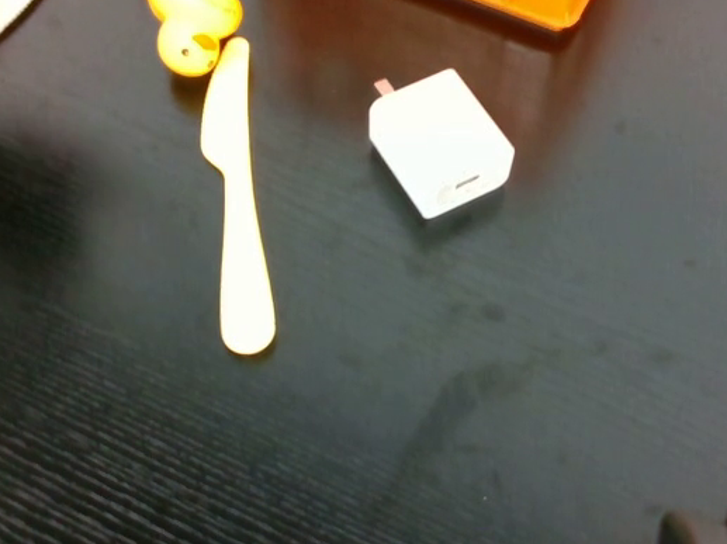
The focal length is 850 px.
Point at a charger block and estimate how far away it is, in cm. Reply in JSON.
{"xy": [436, 138], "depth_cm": 37.8}
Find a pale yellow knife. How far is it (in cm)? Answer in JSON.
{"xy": [246, 295], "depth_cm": 36.7}
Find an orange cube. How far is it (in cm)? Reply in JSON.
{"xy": [556, 9], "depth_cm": 43.0}
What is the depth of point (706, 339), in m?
0.365
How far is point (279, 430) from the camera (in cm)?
34.4
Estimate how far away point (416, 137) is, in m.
0.379
